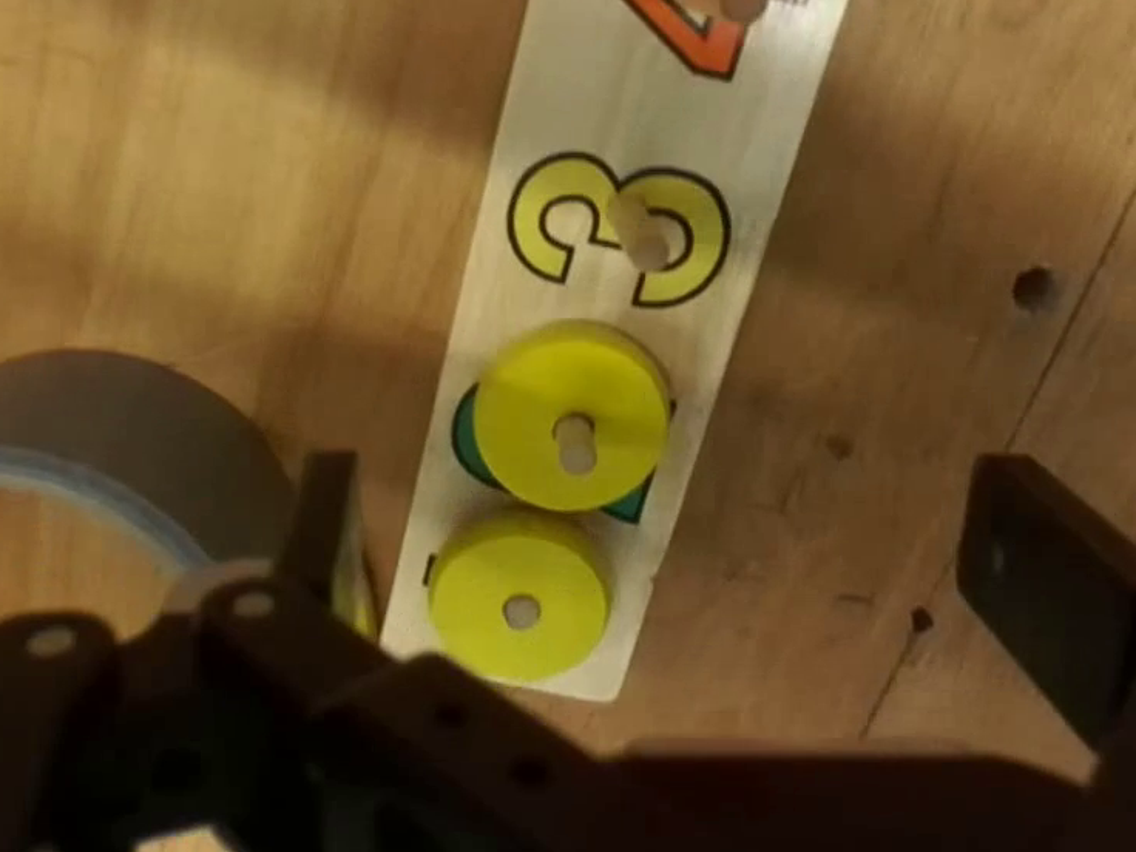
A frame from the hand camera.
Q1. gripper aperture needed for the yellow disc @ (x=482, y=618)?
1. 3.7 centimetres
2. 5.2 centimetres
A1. 1

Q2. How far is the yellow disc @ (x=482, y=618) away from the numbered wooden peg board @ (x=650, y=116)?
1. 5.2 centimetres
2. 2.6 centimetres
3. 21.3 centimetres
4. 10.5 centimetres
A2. 4

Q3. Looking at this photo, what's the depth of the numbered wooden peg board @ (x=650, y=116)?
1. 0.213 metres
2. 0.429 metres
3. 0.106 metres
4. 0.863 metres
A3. 1

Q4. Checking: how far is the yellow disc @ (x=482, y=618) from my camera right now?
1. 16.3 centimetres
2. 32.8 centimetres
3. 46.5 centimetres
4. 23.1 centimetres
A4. 4

